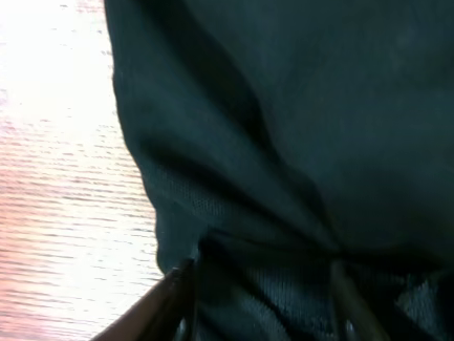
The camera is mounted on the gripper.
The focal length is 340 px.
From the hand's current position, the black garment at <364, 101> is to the right.
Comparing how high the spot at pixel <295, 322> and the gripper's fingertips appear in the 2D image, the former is lower.
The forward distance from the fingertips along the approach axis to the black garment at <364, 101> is 3.4 centimeters.
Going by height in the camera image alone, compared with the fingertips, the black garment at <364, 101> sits higher.
